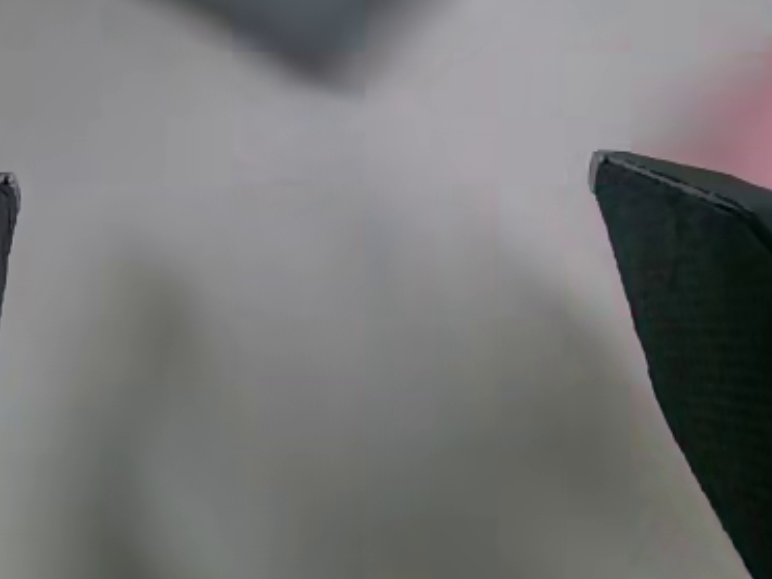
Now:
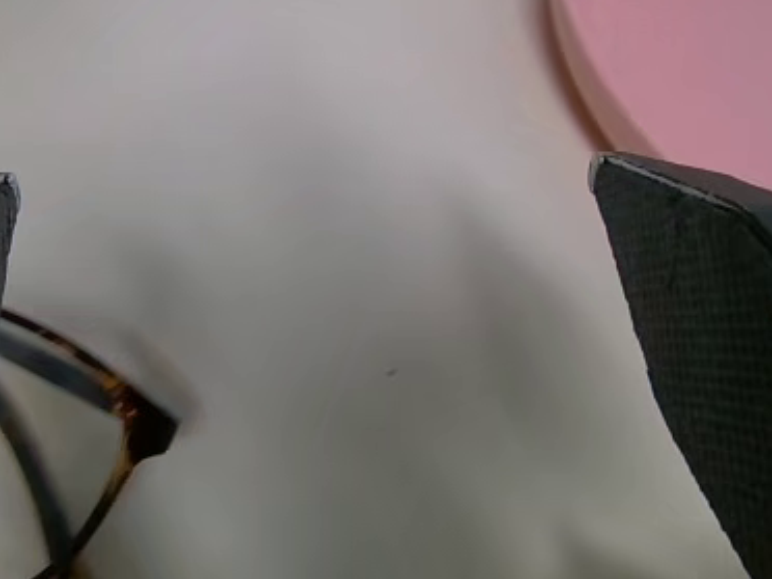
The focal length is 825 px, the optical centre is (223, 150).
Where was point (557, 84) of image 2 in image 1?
hidden
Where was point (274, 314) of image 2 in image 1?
out of view
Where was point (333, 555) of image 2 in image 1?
out of view
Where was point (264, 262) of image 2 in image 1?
out of view
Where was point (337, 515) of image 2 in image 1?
out of view
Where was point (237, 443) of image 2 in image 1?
out of view
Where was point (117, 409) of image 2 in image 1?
out of view
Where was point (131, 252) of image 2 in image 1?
out of view
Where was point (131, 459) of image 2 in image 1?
out of view
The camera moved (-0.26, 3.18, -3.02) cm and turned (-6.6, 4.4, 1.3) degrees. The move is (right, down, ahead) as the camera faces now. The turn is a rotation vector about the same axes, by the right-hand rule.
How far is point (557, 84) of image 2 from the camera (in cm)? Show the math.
Match in image 1: hidden, so can't triangulate
Depth by eye ≈ 22.0 cm
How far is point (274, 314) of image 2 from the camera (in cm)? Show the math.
Match in image 1: out of view, so can't triangulate
Depth by eye ≈ 15.7 cm
